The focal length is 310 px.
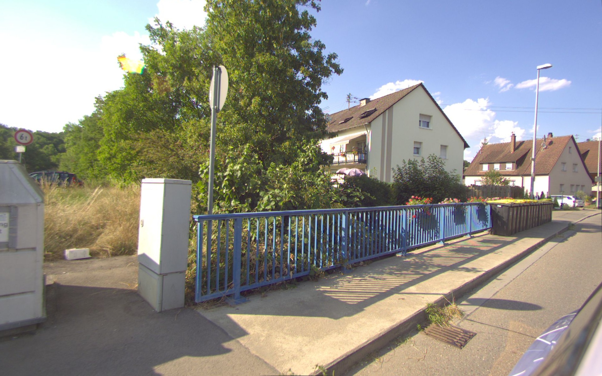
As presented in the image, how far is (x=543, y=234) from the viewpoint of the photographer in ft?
33.8

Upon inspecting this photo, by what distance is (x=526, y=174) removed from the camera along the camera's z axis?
1754 inches

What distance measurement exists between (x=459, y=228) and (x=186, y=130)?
34.8 feet

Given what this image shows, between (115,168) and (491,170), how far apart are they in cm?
4842

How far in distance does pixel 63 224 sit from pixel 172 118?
15.6 meters

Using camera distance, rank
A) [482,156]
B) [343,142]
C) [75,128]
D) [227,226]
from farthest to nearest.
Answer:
[75,128], [482,156], [343,142], [227,226]

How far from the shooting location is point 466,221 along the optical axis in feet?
29.3

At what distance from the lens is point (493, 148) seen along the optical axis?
53.1 metres

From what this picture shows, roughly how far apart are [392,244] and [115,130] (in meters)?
16.1

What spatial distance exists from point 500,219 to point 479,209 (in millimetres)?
844

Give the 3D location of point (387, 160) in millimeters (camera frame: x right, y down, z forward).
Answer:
(8114, -2068, 27931)

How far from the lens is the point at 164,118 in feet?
62.0

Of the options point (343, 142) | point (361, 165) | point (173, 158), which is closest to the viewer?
point (173, 158)

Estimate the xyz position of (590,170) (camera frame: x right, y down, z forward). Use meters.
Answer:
(41.89, -1.83, 44.38)

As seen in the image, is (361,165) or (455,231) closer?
(455,231)

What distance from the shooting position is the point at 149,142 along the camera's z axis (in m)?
10.4

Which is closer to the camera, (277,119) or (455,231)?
(455,231)

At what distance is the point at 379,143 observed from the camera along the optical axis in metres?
27.5

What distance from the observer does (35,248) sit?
523 cm

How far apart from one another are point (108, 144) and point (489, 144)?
57.9 metres

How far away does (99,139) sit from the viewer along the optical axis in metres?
18.4

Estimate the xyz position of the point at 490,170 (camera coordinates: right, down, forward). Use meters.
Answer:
(28.86, -2.03, 46.43)

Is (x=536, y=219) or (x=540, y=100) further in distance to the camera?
(x=540, y=100)
